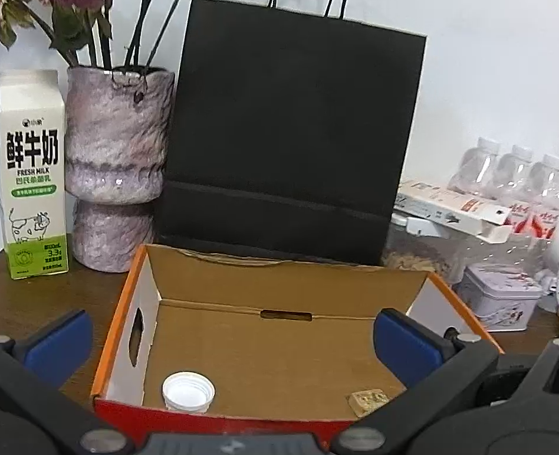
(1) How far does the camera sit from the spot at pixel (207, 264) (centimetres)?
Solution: 45.8 cm
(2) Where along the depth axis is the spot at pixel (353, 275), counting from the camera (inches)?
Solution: 19.2 in
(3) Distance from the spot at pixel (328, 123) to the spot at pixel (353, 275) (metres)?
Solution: 0.168 m
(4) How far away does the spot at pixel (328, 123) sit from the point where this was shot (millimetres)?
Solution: 454 mm
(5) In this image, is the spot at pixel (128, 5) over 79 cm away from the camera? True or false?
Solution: False
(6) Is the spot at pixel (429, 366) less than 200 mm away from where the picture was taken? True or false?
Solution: True
